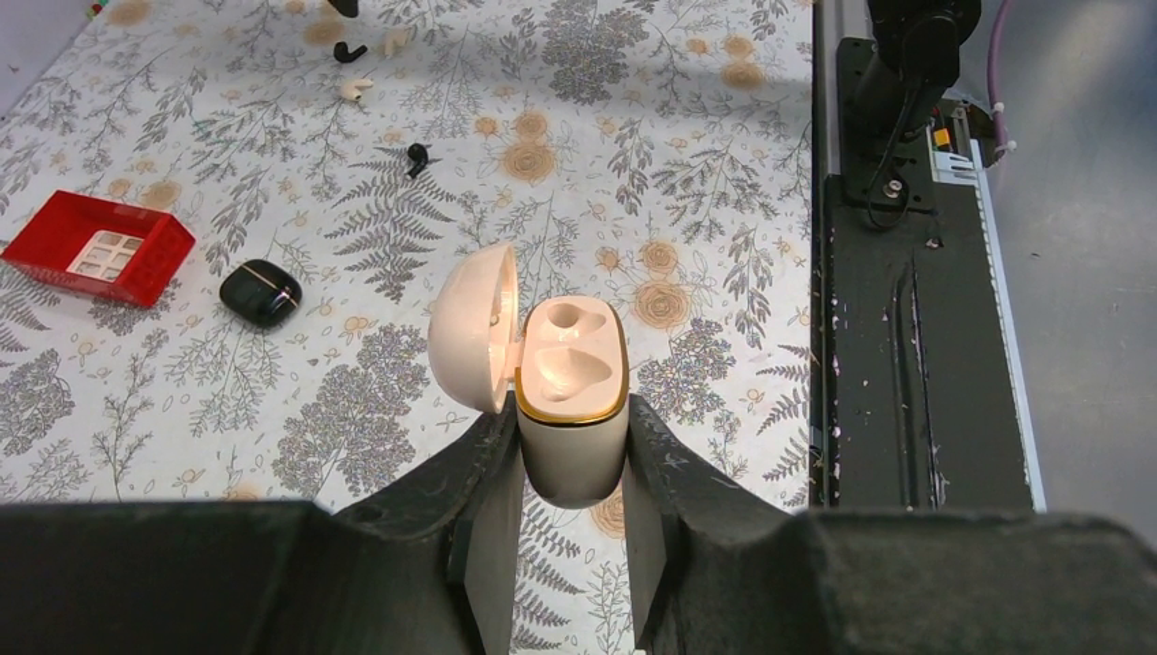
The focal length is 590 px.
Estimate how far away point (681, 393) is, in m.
0.40
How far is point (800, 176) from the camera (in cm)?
48.5
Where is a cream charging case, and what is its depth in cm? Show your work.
Position in the image: (564, 367)
Edge pixels: (454, 269), (624, 454)
Size in the image = √((624 - 454)² + (454 - 269)²) = 251 px
Actual size ≈ 5.1 cm
Depth = focal length × actual size / size in the image = 590 × 5.1 / 251 = 12.0 cm
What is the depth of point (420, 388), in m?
0.40
